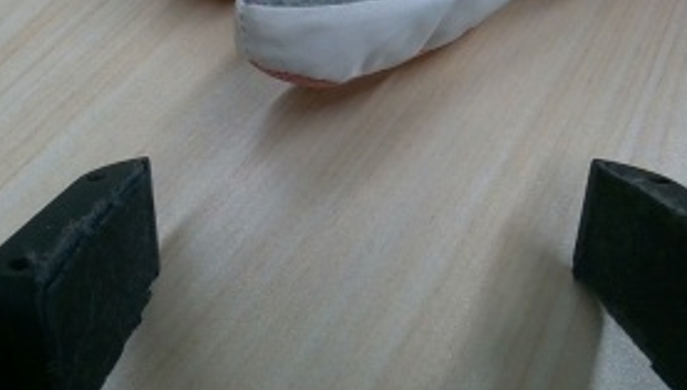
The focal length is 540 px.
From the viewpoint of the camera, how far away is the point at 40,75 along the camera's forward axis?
0.389 ft

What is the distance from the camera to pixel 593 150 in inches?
4.63

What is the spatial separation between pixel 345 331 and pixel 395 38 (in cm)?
5.5

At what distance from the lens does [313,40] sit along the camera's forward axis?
93mm

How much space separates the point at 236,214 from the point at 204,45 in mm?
44

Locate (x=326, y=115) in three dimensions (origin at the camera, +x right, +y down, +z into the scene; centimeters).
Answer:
(-0.4, -1.8, 11.8)

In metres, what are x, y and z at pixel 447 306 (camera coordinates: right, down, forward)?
(0.019, 0.021, 0.103)

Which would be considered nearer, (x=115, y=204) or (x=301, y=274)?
(x=115, y=204)

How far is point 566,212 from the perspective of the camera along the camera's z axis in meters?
0.111

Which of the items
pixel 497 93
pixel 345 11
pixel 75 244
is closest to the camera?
pixel 75 244

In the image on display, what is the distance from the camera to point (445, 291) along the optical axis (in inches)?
4.08

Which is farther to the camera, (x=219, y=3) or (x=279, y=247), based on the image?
(x=219, y=3)

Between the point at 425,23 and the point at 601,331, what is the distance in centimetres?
6.6

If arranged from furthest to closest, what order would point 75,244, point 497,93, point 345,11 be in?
point 497,93, point 345,11, point 75,244

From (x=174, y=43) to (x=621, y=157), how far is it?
0.340 ft

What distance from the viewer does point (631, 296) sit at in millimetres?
80

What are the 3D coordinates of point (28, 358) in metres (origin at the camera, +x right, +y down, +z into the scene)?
(-0.036, 0.019, 0.061)

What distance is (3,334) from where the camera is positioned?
2.37 inches

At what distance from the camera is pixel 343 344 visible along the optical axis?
0.099 meters

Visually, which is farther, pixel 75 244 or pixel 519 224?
pixel 519 224

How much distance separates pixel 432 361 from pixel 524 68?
7.0cm

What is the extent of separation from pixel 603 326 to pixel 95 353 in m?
0.087

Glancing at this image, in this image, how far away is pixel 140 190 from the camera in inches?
3.18
